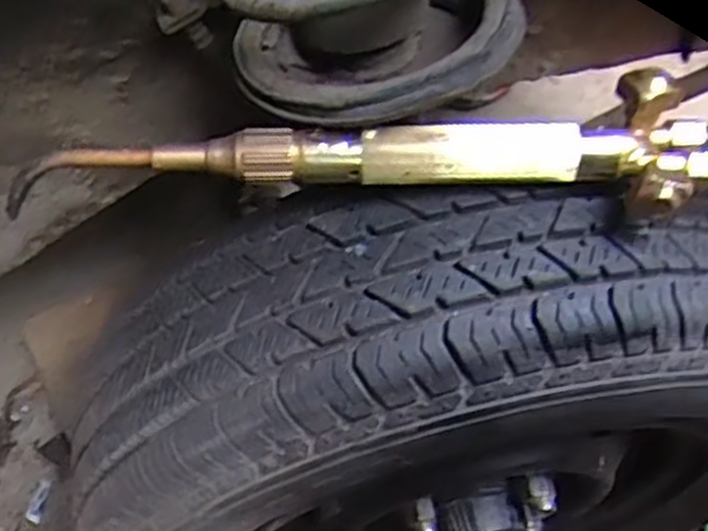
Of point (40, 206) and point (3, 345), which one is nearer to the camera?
point (40, 206)

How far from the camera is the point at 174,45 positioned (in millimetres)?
549

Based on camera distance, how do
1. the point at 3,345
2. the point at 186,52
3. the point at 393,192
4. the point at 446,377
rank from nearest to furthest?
the point at 446,377 < the point at 393,192 < the point at 186,52 < the point at 3,345

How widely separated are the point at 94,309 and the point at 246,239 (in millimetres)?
738

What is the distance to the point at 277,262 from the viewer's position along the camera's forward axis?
394 mm

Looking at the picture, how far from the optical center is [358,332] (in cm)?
36.2

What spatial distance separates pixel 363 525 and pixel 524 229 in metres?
0.258

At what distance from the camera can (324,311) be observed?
0.371 m

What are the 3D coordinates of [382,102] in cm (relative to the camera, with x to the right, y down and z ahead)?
(1.3, -7.4, 35.9)

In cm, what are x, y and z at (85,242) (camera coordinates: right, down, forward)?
(-41.3, -3.5, 121.3)

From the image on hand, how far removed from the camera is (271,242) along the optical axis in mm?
405

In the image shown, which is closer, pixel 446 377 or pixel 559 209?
pixel 446 377

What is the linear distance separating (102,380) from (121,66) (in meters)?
0.238

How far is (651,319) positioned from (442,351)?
0.318ft

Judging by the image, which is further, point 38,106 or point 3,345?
point 3,345

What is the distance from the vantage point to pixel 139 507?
411 millimetres

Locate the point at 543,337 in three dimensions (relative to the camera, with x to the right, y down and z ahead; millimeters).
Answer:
(83, 32, 353)

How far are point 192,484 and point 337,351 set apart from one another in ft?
0.341

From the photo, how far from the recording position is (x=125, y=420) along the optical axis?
41.7 cm

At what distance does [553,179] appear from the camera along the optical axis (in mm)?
382

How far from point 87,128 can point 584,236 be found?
382 millimetres

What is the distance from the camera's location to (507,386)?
36.0 centimetres

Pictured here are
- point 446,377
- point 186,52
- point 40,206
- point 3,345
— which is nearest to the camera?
point 446,377
